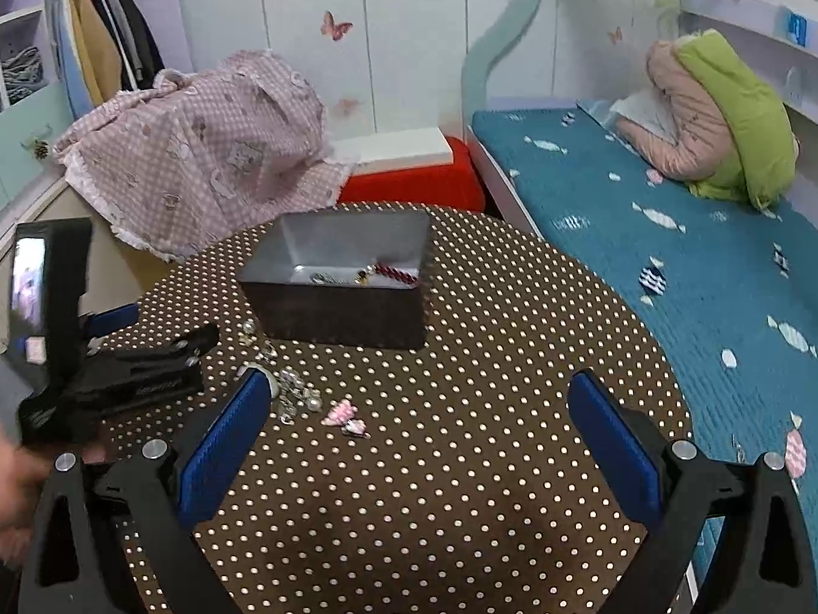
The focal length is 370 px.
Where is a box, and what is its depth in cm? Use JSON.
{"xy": [341, 309], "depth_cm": 26.3}
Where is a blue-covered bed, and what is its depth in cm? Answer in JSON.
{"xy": [718, 268], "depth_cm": 69.5}
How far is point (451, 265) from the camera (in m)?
0.36
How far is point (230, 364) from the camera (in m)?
0.28
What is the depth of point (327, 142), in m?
1.27
